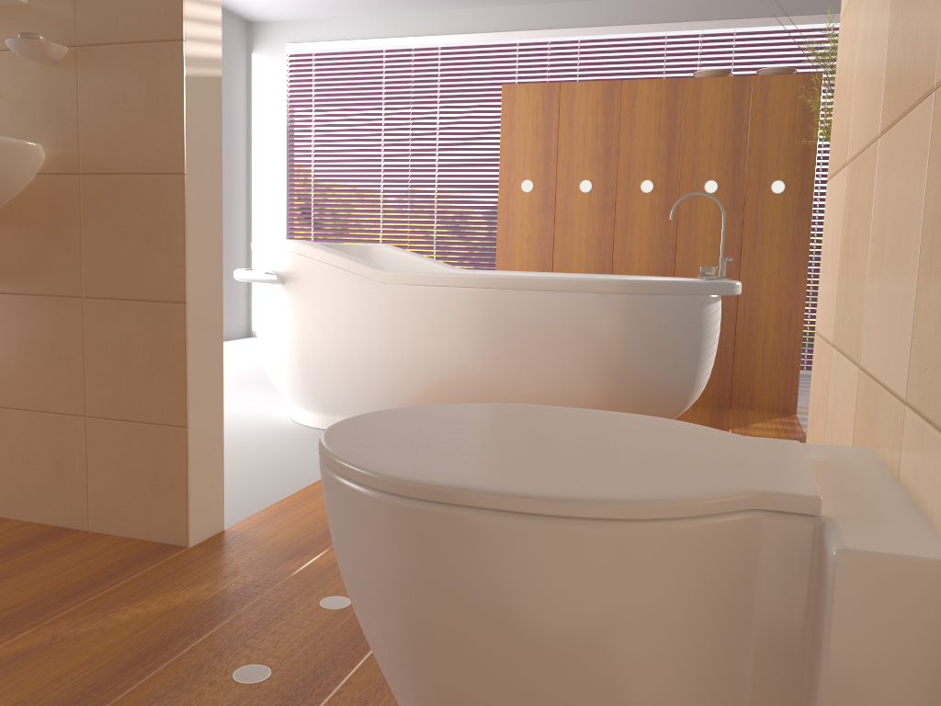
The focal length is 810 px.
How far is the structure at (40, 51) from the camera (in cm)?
171.7
